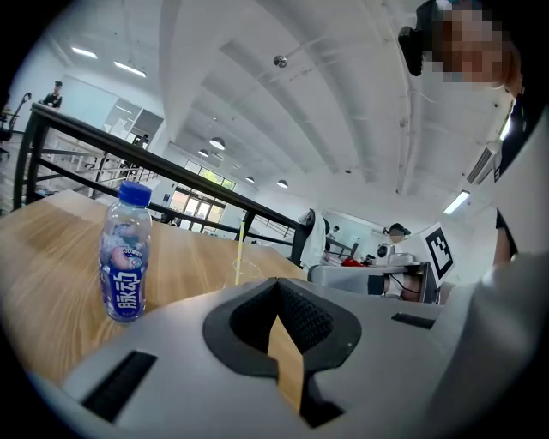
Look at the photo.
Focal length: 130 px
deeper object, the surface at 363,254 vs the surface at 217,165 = surface at 217,165
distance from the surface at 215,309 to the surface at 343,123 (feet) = 13
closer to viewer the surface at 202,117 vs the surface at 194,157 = surface at 202,117
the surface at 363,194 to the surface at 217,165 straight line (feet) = 23
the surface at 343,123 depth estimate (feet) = 9
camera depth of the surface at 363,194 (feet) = 15
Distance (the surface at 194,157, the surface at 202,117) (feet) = 7
